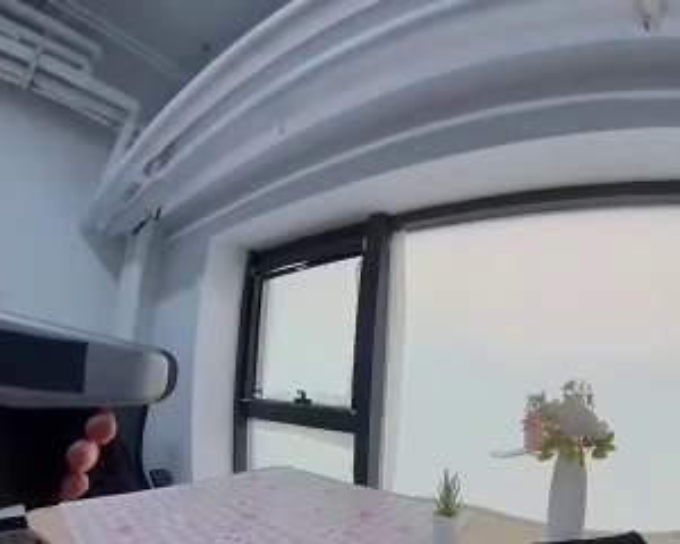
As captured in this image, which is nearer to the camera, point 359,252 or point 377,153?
point 377,153

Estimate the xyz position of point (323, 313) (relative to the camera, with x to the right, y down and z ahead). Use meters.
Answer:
(-0.087, 0.202, 1.727)

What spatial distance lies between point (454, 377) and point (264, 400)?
1098 millimetres

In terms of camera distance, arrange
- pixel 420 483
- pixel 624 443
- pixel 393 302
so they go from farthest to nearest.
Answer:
pixel 393 302, pixel 420 483, pixel 624 443

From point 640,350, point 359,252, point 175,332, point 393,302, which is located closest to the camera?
point 640,350

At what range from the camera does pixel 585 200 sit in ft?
3.354

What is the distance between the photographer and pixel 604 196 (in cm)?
97.7

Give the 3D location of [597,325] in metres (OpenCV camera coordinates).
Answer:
(0.829, 0.130, 0.910)

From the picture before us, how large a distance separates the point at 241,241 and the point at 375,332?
3.437 feet

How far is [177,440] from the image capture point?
5.793 feet

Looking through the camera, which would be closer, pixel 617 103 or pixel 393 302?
pixel 617 103

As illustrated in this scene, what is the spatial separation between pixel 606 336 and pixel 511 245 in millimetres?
494

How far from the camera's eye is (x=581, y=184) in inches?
40.88

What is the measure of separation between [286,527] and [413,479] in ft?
2.526

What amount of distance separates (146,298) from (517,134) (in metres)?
2.337

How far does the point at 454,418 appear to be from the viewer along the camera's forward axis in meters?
1.144

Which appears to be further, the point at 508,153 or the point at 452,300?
the point at 452,300

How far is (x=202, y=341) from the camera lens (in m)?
1.861

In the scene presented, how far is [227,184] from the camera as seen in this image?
77.15 inches

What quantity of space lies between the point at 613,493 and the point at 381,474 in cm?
90.3

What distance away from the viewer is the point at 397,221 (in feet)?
5.059

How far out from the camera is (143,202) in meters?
2.087

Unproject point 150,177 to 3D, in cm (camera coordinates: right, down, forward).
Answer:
(-101.5, -53.2, 190.0)
